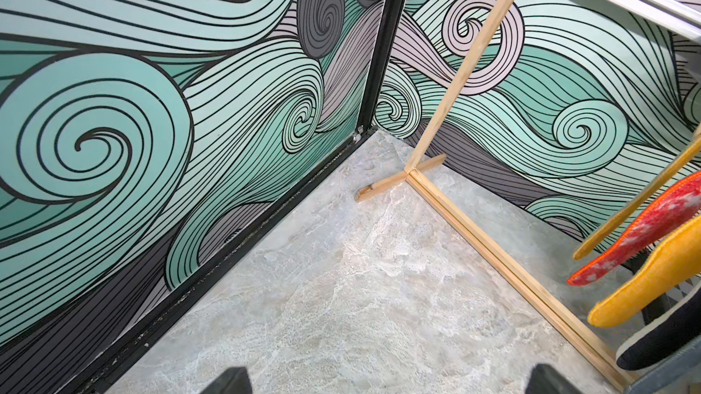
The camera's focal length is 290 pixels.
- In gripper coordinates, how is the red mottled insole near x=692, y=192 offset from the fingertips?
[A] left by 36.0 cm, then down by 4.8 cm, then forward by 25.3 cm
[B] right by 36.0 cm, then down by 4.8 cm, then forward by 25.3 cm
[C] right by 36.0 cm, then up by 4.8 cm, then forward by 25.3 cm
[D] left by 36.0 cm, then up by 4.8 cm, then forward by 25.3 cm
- [B]
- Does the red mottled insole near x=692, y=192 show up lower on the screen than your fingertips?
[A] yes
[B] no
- [B]
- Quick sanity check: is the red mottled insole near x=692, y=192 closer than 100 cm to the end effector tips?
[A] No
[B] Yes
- [B]
